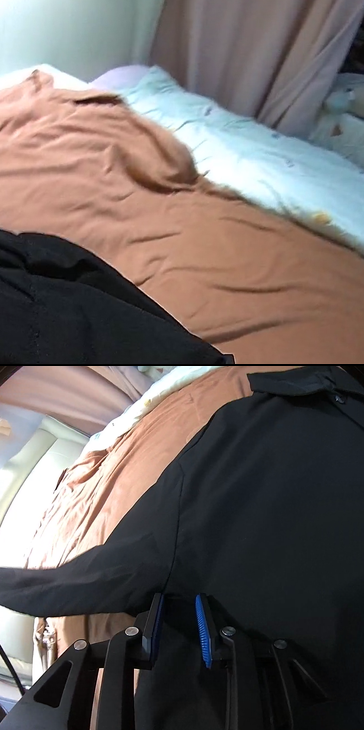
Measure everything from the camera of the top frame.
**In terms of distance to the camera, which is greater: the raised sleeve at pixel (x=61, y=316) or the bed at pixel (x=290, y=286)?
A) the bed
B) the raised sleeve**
A

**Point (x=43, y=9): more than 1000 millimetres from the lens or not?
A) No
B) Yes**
A

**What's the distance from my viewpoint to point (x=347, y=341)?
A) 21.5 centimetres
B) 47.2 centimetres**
B

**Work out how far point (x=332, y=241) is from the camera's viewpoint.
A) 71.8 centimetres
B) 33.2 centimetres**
A

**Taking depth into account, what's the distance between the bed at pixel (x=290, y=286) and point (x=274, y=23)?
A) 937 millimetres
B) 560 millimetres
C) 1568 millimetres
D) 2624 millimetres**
A

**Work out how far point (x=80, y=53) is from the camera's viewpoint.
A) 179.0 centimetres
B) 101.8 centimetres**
B

